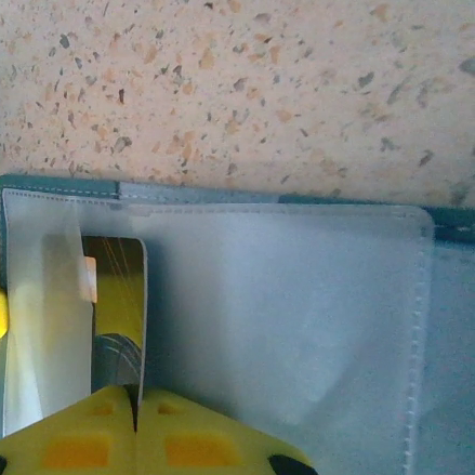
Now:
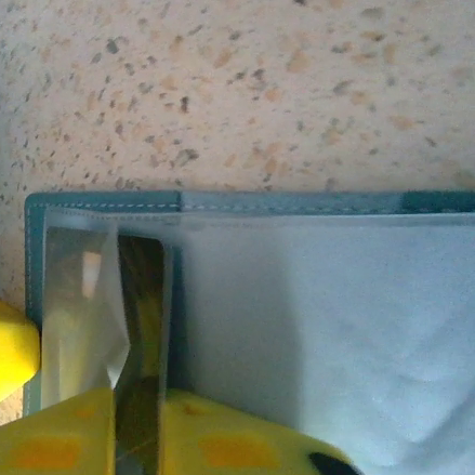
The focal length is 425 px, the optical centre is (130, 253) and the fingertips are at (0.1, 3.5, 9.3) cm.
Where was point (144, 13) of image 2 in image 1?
[89, 11]
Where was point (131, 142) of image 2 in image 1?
[80, 129]
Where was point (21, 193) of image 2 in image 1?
out of view
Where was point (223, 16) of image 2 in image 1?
[151, 16]
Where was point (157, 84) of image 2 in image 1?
[100, 77]
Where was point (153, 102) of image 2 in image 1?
[97, 93]
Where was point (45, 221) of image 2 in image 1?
[13, 201]
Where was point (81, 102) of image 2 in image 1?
[41, 92]
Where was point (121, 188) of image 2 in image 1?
[73, 172]
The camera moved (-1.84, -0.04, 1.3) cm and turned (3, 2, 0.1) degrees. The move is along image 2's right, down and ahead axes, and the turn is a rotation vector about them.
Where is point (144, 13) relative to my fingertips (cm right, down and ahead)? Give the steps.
Match in image 1: (89, 11)
Lens distortion: small
With the camera's turn undone = (89, 11) rotated by (-3, -2, -0.1) degrees = (75, 39)
Parallax in x = 75 - 144 = -69 px
Pixels from centre = 75 - 130 = -55 px
Depth = (focal length * move right - pixels from centre * move ahead) / parallax = (425 * (-1.84) - (-55) * 1.3) / (-69) = (-782 - (-71.5)) / (-69) = -710.5 / (-69) = 10.3 cm
Right of the camera = (x - centre x) * depth / focal length = (144 - 130) * 10.3 / 425 = 0.3 cm
Down from the camera = (y - centre y) * depth / focal length = (13 - 253) * 10.3 / 425 = -5.8 cm
From the fingertips = (right, down, depth) - fingertips = (0.3, -5.8, 10.3) - (0.1, 3.5, 9.3) = (0.2, -9.3, 1.0) cm
Between the fingers? no
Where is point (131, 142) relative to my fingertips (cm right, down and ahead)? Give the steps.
Match in image 1: (80, 129)
Lens distortion: small
With the camera's turn undone = (80, 129) rotated by (-3, -2, -0.1) degrees = (65, 152)
Parallax in x = 65 - 131 = -66 px
Pixels from centre = 65 - 130 = -65 px
Depth = (focal length * move right - pixels from centre * move ahead) / parallax = (425 * (-1.84) - (-65) * 1.3) / (-66) = (-782 - (-84.5)) / (-66) = -697.5 / (-66) = 10.6 cm
Right of the camera = (x - centre x) * depth / focal length = (131 - 130) * 10.6 / 425 = 0.0 cm
Down from the camera = (y - centre y) * depth / focal length = (142 - 253) * 10.6 / 425 = -2.8 cm
From the fingertips = (right, down, depth) - fingertips = (0.0, -2.8, 10.6) - (0.1, 3.5, 9.3) = (-0.1, -6.3, 1.3) cm
Between the fingers? no
